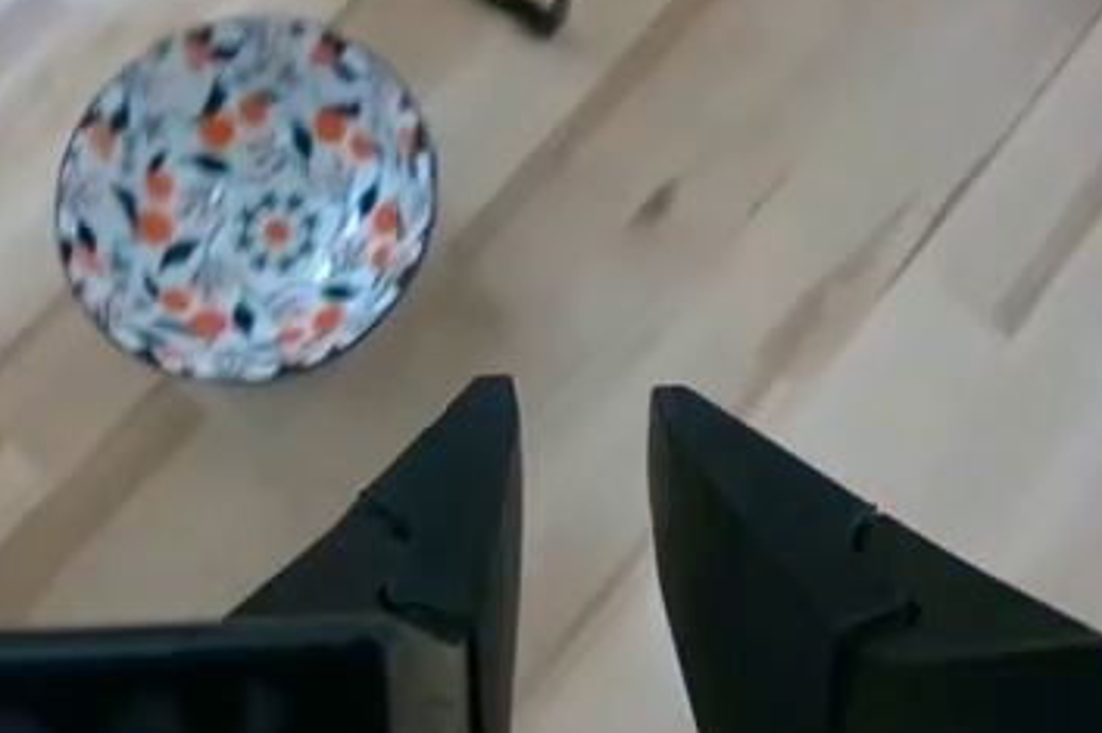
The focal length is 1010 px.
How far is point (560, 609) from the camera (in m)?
0.340
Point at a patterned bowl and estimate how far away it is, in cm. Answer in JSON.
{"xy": [241, 213], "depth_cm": 36.5}
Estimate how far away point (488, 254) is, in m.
0.371
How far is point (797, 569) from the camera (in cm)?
6.6
